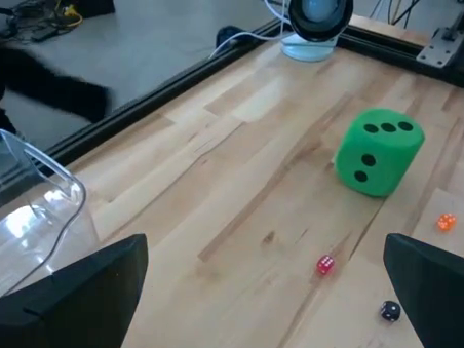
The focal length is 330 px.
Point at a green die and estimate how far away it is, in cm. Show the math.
Location: (384, 138)
Endpoints: (354, 189), (398, 113)
Apparent size = √((398 - 354)² + (189 - 113)²) = 88 px
Real size ≈ 10.5 cm
Depth = focal length · real size / apparent size = 330 · 10.5 / 88 = 39.4 cm
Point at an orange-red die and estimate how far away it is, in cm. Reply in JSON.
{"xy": [446, 222], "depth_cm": 38.2}
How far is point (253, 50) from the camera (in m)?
0.667
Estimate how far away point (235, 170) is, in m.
0.442
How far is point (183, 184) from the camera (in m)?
0.425
